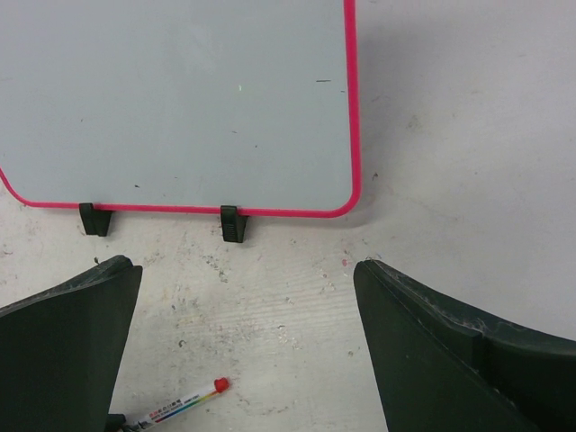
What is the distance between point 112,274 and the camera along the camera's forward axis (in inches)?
4.58

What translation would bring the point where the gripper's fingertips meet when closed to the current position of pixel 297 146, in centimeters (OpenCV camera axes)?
(2.3, -6.5, 12.0)

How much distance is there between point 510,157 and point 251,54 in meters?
0.204

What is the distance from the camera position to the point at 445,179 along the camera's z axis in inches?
12.12

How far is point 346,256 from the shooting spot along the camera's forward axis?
12.09 inches

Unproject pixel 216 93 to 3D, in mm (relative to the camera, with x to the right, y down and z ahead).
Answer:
(-49, -83, 261)

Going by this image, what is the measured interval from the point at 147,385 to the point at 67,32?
0.278 meters

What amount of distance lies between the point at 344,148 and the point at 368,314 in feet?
0.487

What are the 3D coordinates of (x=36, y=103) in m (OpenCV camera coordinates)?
(-0.207, -0.093, 0.302)

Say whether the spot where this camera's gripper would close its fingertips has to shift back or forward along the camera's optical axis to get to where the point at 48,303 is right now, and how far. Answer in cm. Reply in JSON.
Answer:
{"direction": "back", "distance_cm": 6.2}

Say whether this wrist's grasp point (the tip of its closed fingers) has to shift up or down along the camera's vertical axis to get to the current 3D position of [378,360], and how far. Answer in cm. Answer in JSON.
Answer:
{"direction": "down", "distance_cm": 2.8}

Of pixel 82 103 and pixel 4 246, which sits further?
pixel 4 246

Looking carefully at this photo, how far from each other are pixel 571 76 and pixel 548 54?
25mm

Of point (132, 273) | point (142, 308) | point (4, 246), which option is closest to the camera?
point (132, 273)

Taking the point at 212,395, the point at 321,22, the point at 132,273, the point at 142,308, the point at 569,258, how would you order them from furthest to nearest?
the point at 142,308, the point at 212,395, the point at 569,258, the point at 321,22, the point at 132,273

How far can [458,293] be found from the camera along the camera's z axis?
11.07 inches

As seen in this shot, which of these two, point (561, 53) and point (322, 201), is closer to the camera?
point (322, 201)

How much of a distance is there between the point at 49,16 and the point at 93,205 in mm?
155

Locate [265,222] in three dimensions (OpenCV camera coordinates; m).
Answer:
(-0.019, 0.006, 0.332)

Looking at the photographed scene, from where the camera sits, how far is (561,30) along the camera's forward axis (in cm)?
32.3

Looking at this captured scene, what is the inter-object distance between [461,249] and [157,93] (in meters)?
0.244

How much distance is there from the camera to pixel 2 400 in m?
0.063

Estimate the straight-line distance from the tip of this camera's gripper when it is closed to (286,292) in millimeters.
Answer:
167

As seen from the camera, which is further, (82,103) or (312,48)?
(82,103)

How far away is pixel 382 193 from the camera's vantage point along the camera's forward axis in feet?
1.036

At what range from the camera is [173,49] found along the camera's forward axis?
0.823 feet

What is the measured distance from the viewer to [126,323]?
0.132 metres
